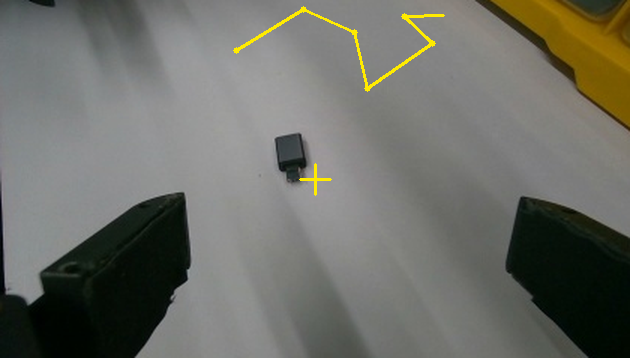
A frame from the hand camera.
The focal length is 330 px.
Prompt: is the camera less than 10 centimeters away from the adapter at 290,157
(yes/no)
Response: No

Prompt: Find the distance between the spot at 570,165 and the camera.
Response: Its depth is about 16.3 centimeters.

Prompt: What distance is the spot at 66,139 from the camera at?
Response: Maybe 19.8 centimeters.

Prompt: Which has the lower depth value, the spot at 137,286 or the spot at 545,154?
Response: The spot at 137,286, I think.

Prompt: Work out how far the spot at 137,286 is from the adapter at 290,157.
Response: Around 11.2 centimeters, point to point.

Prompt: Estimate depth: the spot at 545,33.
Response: Maybe 18.8 centimeters.

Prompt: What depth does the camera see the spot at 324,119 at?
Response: 18.9 centimeters from the camera.

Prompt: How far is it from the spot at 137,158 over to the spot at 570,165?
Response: Somewhere around 23.2 centimeters.

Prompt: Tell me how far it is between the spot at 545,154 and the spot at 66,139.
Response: I get 27.3 centimeters.

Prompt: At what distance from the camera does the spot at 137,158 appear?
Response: 18.7 centimeters, roughly.

